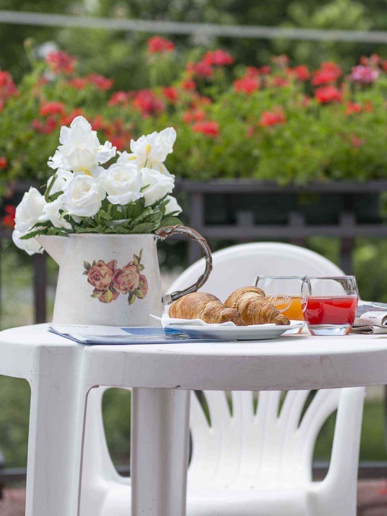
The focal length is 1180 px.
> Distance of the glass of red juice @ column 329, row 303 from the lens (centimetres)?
178.4 centimetres
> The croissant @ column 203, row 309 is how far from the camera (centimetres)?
180.5 centimetres
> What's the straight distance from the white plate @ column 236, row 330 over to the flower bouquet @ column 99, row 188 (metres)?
0.318 metres
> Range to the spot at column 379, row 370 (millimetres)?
1623 millimetres
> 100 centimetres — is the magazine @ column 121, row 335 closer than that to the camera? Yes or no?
no
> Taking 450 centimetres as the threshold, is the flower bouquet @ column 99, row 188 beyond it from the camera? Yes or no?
no
